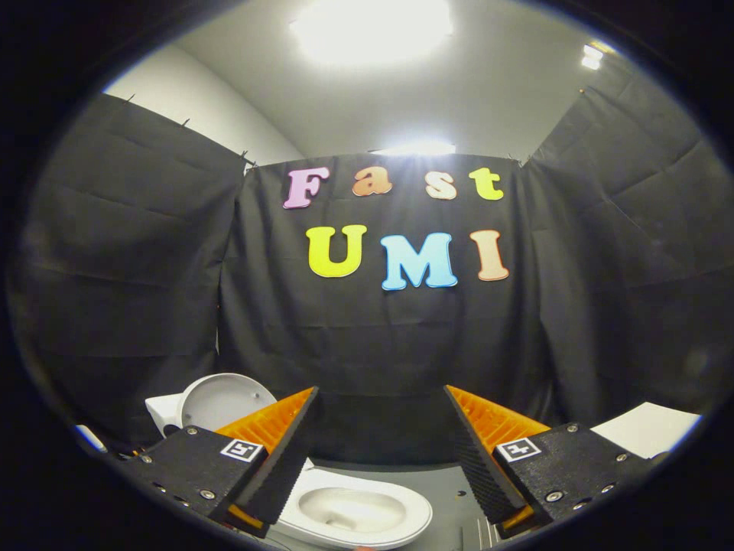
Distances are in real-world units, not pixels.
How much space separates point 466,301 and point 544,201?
0.735 m

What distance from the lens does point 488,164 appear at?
4.020 ft

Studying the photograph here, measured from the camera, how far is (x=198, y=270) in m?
1.134

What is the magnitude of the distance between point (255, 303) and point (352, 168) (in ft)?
3.398

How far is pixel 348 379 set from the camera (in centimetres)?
110.9

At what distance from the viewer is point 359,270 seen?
121.3 centimetres

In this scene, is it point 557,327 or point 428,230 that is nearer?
point 557,327

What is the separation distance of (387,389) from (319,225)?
1.020 metres

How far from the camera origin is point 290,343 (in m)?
1.178

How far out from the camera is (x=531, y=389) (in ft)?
2.945

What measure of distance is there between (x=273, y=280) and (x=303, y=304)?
23.5 cm

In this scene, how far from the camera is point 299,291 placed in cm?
121.5

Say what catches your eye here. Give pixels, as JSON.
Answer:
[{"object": "white tank", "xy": [160, 412]}, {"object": "white toilet", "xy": [351, 508]}]

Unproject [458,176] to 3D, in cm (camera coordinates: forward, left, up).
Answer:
(124.1, -51.3, 65.9)

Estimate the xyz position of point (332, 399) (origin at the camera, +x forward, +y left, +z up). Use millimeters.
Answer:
(1093, 190, -713)

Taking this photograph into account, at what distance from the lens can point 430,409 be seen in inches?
39.88
